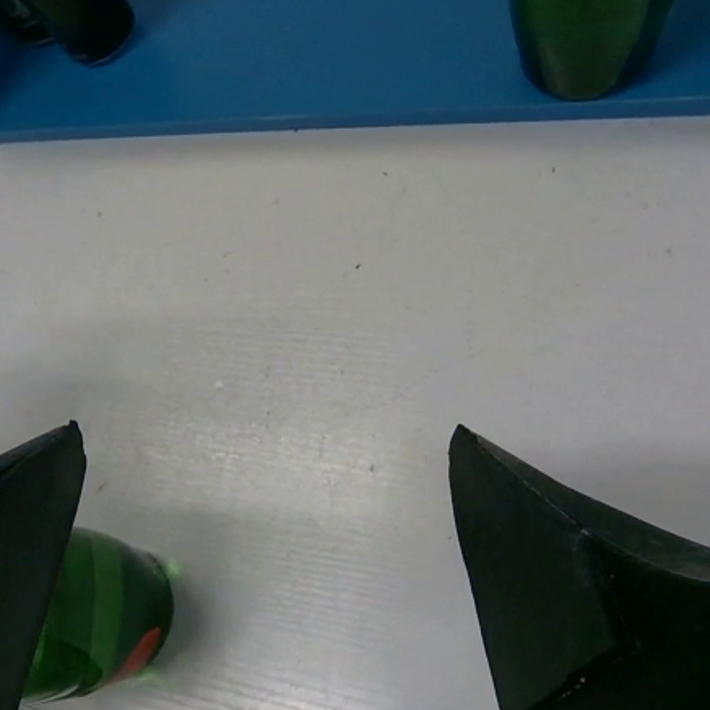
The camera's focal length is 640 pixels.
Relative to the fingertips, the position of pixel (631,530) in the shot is lower.
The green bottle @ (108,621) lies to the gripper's left.
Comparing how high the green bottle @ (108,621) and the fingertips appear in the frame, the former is lower.
